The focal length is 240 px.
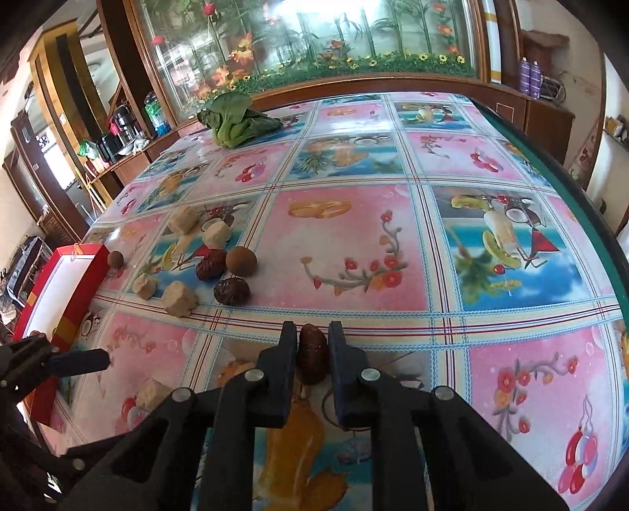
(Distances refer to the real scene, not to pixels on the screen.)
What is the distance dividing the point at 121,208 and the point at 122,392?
0.40 meters

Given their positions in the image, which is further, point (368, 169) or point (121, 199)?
point (121, 199)

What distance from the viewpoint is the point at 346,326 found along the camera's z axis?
132 millimetres

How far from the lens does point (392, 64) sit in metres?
0.83

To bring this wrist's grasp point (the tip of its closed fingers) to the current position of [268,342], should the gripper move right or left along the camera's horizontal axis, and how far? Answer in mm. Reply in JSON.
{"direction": "left", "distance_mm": 26}

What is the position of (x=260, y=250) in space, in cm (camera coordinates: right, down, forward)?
(-4.1, -1.2, 18.8)

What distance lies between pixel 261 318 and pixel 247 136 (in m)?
0.36

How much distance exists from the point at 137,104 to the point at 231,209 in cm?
161.9

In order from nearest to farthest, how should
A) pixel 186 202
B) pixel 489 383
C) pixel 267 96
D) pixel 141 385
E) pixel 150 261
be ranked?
pixel 489 383
pixel 141 385
pixel 150 261
pixel 186 202
pixel 267 96

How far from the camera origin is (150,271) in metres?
0.21

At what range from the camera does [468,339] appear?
107mm

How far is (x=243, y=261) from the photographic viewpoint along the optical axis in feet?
0.53

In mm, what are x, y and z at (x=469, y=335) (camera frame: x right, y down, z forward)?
(86, 38, 109)

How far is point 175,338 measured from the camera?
14.9 centimetres

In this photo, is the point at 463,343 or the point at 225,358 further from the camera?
the point at 225,358

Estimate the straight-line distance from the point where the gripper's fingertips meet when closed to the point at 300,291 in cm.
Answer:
3.3

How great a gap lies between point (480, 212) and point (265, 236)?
0.18 m

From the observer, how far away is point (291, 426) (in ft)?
0.33

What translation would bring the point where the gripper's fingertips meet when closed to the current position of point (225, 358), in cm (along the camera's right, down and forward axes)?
(-5.3, 2.0, 0.4)

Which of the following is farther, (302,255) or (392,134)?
(392,134)

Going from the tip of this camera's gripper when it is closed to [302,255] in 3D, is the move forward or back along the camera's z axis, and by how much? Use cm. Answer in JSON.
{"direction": "forward", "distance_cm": 4.5}

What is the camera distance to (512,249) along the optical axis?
133 millimetres

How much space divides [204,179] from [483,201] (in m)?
0.35

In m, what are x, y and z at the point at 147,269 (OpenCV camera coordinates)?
(-0.172, 0.004, 0.212)

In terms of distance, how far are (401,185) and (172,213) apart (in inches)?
10.77

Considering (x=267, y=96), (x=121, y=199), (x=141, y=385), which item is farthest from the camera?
(x=267, y=96)

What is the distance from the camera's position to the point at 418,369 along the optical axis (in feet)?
0.35
